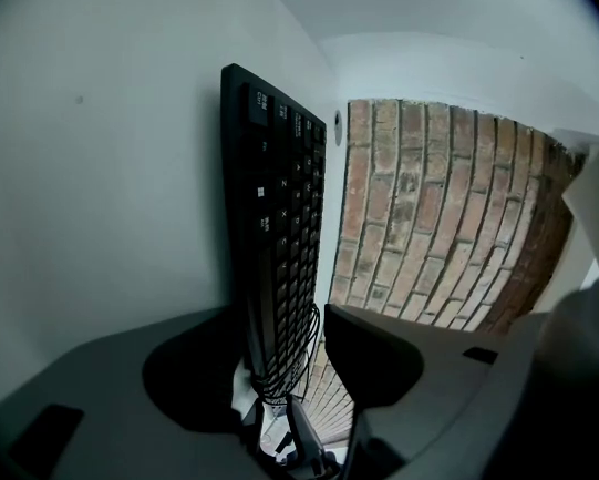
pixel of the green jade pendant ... not in the image
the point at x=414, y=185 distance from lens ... 31 centimetres
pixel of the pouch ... not found
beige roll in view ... false
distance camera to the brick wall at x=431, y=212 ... 31 centimetres
